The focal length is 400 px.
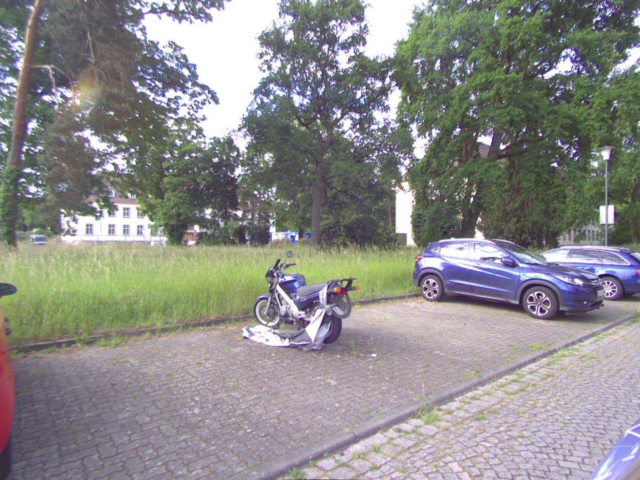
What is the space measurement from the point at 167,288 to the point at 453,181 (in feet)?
82.7

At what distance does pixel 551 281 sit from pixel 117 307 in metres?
8.16

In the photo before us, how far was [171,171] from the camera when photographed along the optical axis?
47.2 meters

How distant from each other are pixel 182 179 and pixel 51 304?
4294 centimetres

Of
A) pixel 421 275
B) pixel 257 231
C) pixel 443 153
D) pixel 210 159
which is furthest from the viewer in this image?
pixel 210 159

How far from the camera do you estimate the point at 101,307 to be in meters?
6.49

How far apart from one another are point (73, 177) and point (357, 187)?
21.0 meters

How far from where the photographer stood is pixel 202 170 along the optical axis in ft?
181

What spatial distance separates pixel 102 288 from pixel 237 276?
2.83 m

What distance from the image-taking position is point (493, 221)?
4619 centimetres

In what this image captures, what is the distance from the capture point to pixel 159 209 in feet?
149

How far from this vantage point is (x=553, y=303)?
805cm

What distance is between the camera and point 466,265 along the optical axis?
9431 mm

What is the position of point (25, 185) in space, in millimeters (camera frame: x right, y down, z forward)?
(-15912, -2859, 21467)

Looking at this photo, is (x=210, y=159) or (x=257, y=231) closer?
(x=257, y=231)

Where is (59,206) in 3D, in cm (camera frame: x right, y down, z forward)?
(-1173, -148, 1790)

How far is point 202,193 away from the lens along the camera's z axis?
54.2 metres

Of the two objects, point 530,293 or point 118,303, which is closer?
point 118,303

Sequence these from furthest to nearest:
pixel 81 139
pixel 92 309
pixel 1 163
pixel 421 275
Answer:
pixel 1 163 > pixel 81 139 > pixel 421 275 > pixel 92 309

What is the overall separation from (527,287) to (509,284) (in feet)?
1.14

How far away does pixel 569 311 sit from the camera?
7.86 meters

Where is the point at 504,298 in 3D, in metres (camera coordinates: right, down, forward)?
(4.08, 1.24, 8.81)

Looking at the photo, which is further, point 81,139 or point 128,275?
point 81,139
